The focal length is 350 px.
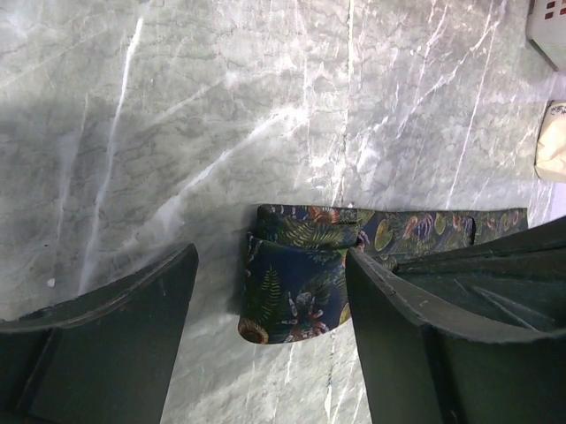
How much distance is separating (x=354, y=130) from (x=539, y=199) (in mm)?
493

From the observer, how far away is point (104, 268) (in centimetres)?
13.1

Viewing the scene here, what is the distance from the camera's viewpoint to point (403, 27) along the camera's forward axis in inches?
9.13

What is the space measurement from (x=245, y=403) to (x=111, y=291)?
0.131m

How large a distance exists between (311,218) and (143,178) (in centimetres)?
8.5

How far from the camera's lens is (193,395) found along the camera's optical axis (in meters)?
0.167

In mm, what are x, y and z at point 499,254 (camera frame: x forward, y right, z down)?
(147, 93, 17)

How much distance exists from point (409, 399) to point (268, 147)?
0.417ft

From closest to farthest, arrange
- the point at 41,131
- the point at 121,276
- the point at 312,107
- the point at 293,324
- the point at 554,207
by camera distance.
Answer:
the point at 41,131 < the point at 121,276 < the point at 293,324 < the point at 312,107 < the point at 554,207

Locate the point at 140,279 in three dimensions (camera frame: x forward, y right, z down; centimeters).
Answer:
(10.3, -4.2, 1.9)

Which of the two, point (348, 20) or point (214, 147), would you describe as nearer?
point (214, 147)

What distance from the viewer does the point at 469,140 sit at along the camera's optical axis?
1.087 feet

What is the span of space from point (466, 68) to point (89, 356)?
0.346m

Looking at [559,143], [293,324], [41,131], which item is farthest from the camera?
[559,143]

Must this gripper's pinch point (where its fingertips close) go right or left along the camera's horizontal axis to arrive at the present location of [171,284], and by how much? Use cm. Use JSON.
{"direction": "left", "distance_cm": 3.3}

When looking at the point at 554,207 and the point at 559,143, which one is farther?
the point at 554,207

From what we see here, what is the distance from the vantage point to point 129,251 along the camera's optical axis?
0.136 m

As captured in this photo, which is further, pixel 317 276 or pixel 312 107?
pixel 312 107

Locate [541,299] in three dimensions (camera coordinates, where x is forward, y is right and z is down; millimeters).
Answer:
(139, 106, 35)

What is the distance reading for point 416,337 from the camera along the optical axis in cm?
7.1

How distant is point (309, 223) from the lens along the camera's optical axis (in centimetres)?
16.6

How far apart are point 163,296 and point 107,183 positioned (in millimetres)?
48

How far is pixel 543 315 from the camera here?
14.3 centimetres

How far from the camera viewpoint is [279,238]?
15.8 centimetres

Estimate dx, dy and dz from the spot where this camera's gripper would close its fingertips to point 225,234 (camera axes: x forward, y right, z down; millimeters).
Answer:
(15, -21, -8)

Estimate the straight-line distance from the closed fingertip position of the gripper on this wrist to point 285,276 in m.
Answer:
0.013

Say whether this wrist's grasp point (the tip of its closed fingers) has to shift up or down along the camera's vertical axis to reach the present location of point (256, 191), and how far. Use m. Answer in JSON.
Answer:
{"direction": "up", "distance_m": 0.029}
